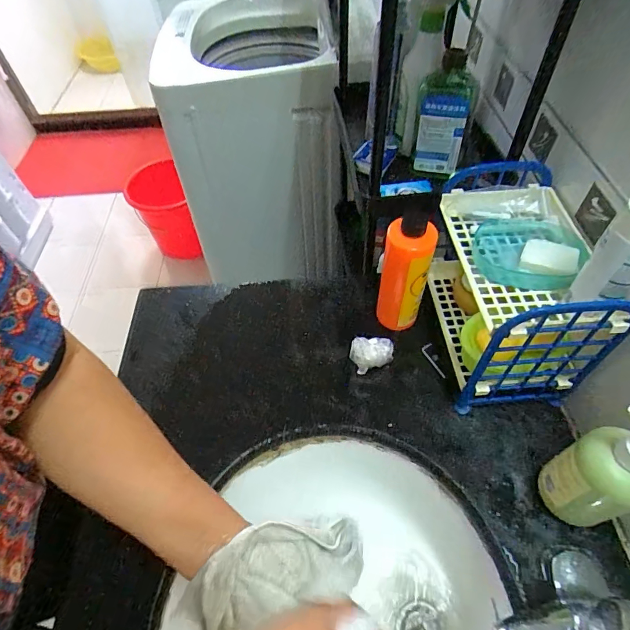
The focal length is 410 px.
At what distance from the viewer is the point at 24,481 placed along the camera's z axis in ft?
0.933

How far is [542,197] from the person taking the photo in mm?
494

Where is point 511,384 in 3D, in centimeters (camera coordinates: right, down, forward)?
(23.5, 8.4, 49.6)

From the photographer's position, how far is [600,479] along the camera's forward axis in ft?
1.224

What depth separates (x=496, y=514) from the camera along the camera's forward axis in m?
0.457

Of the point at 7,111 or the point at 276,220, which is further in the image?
the point at 7,111

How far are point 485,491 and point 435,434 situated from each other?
0.268 ft

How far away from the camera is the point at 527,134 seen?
0.527 m

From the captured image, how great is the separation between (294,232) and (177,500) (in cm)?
94.3

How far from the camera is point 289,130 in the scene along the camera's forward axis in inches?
37.67

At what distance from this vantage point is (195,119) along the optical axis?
910mm

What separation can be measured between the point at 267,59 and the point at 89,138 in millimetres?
1670

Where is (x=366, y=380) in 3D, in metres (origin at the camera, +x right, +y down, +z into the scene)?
(0.071, 0.090, 0.570)

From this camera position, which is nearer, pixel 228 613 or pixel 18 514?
pixel 18 514

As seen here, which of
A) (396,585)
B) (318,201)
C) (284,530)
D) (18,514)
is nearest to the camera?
(18,514)

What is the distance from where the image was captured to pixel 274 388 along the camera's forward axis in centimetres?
57.9

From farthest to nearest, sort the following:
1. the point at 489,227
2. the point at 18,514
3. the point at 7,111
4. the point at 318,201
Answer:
the point at 7,111
the point at 318,201
the point at 489,227
the point at 18,514

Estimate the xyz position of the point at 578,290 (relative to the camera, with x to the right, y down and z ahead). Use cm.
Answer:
(25.5, -2.3, 40.2)

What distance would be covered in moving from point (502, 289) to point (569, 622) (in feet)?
0.994

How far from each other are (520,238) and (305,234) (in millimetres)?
760

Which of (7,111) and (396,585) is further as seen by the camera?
(7,111)

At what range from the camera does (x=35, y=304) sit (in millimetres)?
263

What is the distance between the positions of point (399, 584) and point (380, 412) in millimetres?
230
